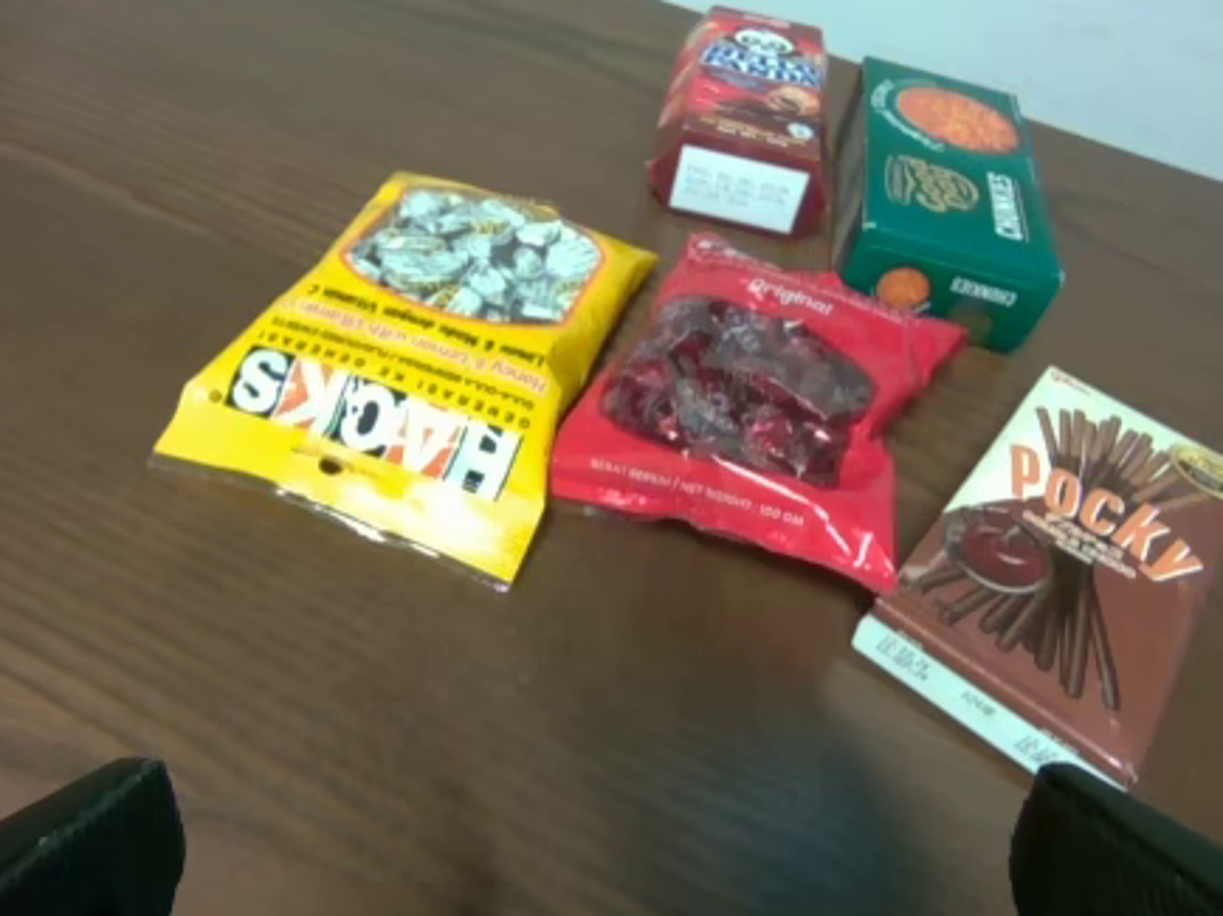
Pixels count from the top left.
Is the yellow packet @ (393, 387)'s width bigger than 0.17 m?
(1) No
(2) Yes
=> 1
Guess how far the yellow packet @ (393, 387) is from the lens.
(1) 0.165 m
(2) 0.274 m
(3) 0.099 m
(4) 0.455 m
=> 2
